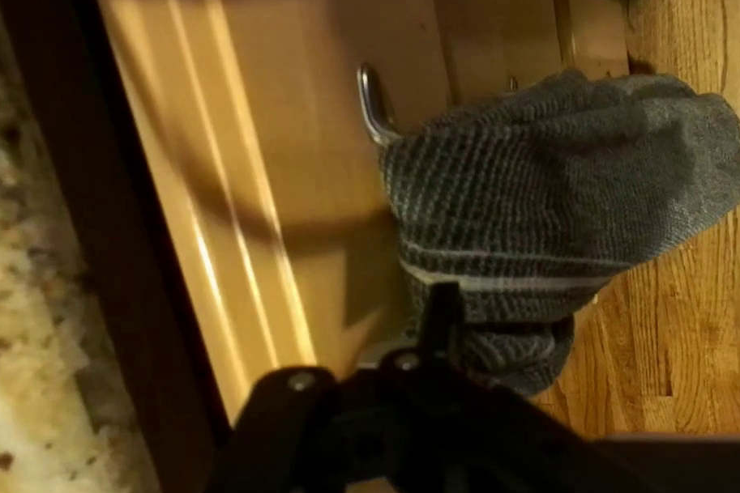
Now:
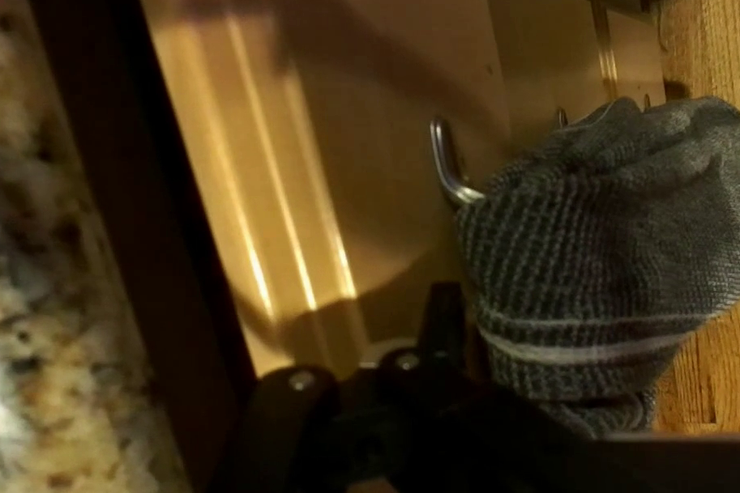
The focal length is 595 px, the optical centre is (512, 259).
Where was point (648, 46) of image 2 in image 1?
[612, 23]
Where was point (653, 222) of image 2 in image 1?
[570, 174]
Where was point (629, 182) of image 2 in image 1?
[541, 133]
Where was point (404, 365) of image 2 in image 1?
on the gripper
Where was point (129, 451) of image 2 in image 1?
[62, 327]
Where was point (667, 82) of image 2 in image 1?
[633, 60]
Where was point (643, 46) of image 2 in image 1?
[607, 23]
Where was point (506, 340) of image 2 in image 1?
[421, 269]
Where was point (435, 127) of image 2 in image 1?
[362, 75]
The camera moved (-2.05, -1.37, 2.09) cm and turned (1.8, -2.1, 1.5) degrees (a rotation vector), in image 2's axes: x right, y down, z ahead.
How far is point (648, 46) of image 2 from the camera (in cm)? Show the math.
Match in image 1: (612, 23)
Lens distortion: small
With the camera's turn undone = (612, 23) rotated by (-1.8, 2.1, -1.5) degrees = (627, 40)
Disparity in x = 627 - 648 = -21 px
Pixels from centre = 627 - 512 = 115 px
Depth = (focal length * move right - pixels from centre * move ahead) / disparity = (595 * (-2.05) - 115 * 2.09) / (-21) = (-1219.75 - 240.35) / (-21) = -1460.1 / (-21) = 69.5 cm
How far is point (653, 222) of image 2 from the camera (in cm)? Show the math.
Match in image 1: (570, 174)
Lens distortion: small
With the camera's turn undone = (570, 174) rotated by (-1.8, 2.1, -1.5) degrees = (590, 191)
Disparity in x = 590 - 653 = -63 px
Pixels from centre = 590 - 512 = 78 px
Depth = (focal length * move right - pixels from centre * move ahead) / disparity = (595 * (-2.05) - 78 * 2.09) / (-63) = (-1219.75 - 163.02) / (-63) = -1382.77 / (-63) = 21.9 cm
